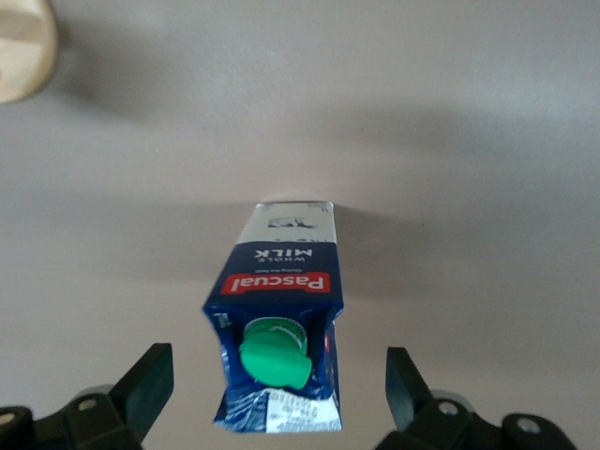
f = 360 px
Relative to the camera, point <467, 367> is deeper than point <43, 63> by 4 in.
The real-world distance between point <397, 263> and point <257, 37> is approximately 10 in.
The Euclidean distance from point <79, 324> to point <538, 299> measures 20 in.
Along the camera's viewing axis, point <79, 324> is 16 in out.
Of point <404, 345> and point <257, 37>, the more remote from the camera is point <404, 345>.
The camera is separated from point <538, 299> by 15 in.
